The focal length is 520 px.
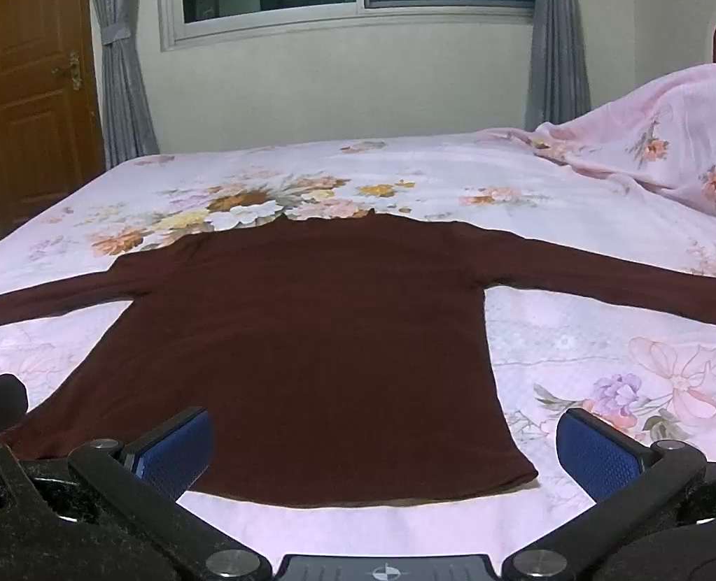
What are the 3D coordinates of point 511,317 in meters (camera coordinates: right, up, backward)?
(0.155, -0.027, -0.515)

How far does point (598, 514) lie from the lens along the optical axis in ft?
0.215

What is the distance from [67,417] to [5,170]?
8.330 feet

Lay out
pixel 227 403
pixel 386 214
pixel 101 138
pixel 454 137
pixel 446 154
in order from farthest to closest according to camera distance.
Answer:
pixel 101 138, pixel 454 137, pixel 446 154, pixel 386 214, pixel 227 403

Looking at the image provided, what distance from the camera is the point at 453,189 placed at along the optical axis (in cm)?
93.4

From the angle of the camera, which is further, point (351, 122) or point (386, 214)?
point (351, 122)

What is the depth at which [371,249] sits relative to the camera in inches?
26.92

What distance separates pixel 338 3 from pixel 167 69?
806 millimetres

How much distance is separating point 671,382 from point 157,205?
3.174 ft

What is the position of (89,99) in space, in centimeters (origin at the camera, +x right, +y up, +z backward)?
(-126.5, 88.4, -210.0)

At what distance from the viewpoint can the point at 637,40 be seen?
1874 millimetres

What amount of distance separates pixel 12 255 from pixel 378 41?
5.659ft

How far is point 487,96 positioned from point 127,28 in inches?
62.71

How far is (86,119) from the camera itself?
7.012 feet

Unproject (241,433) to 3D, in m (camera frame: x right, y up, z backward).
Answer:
(-0.089, -0.108, -0.381)

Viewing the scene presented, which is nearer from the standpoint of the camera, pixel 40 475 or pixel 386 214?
pixel 40 475

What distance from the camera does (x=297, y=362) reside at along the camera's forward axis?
46.3 cm

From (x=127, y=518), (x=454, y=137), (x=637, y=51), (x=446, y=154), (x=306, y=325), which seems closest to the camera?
(x=127, y=518)

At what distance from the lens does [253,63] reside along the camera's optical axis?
2084 millimetres

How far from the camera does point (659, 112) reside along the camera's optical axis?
87.7 cm

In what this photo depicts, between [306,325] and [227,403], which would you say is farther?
[306,325]

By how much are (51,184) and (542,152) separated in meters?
2.282

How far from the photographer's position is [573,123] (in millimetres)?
1150
